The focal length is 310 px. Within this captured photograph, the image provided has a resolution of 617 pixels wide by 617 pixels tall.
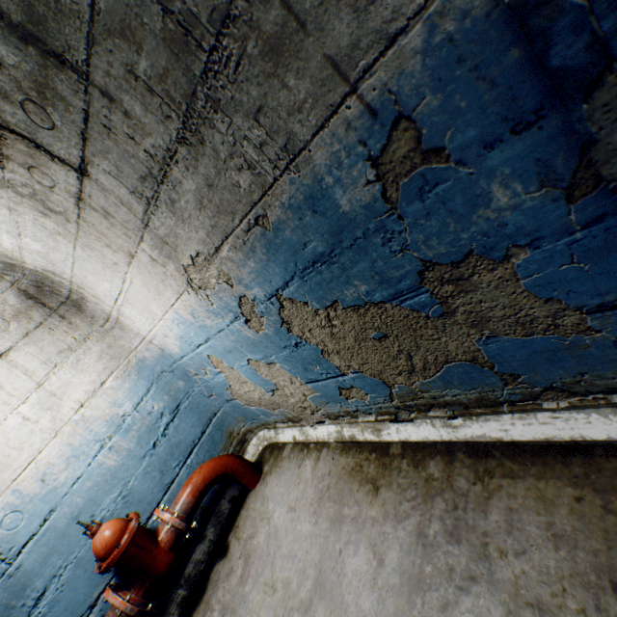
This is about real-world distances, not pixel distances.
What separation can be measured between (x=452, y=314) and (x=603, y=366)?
530mm

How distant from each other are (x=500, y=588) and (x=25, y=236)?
10.0ft

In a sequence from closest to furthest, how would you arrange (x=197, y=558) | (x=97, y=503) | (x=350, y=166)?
(x=350, y=166) → (x=97, y=503) → (x=197, y=558)

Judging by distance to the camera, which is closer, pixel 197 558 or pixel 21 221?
pixel 21 221

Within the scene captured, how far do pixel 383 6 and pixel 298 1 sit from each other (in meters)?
0.20

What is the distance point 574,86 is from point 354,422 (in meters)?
2.04

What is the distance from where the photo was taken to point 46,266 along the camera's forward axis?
88.9 inches

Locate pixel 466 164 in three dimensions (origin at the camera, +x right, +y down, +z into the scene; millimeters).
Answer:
(414, -379, 811)

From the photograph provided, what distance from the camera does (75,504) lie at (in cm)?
230

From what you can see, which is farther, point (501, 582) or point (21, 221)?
point (21, 221)

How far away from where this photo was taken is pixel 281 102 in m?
0.88

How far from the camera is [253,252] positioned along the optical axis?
137 centimetres

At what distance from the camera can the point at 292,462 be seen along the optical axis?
268cm

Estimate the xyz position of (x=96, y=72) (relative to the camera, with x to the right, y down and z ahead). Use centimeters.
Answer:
(-70, -78, 102)

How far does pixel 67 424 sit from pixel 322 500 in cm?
205

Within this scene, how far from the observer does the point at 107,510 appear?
2.40 meters

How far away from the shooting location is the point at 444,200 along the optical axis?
2.94 ft

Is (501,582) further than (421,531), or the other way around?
(421,531)

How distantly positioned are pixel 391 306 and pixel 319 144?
2.21 feet

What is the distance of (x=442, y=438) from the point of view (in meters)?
1.73

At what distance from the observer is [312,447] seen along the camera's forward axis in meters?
2.61

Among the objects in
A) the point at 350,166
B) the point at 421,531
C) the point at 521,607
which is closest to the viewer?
the point at 350,166

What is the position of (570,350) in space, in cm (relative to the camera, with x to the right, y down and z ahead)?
(93, 15, 110)
